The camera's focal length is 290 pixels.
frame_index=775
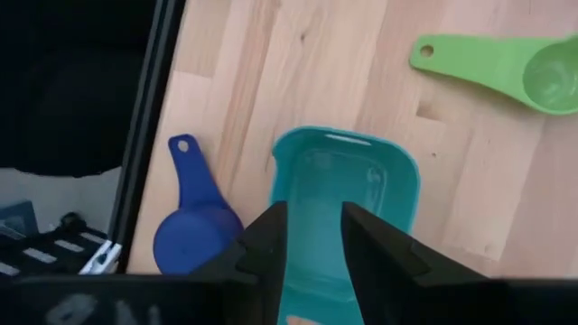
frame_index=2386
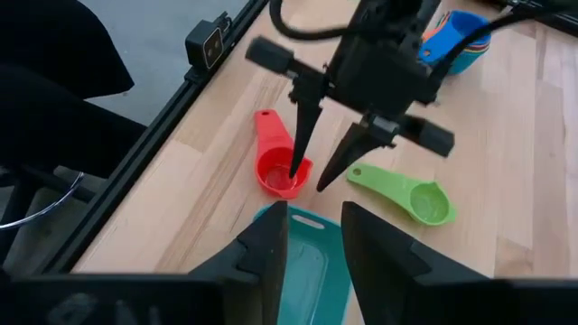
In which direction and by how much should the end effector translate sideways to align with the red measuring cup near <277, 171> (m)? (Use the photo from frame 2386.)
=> 0.023 m to the left
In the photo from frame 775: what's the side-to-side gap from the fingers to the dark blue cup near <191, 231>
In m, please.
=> 0.092 m to the left
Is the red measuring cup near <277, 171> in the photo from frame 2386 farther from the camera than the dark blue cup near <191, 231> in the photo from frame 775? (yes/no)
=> yes
